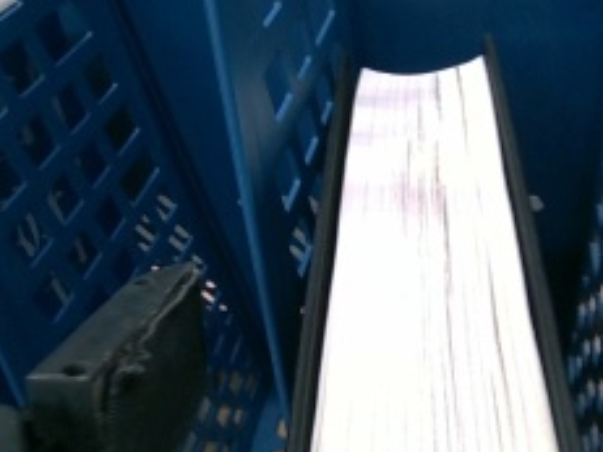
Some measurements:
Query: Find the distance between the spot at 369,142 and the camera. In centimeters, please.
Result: 12.4 cm.
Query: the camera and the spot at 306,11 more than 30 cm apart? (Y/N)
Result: N.
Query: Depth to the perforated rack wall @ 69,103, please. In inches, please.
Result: 7.5 in.
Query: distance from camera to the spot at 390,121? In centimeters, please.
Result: 13.0 cm.
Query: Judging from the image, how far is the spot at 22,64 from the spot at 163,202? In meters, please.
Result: 0.079 m.
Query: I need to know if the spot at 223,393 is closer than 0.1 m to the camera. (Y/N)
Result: N.
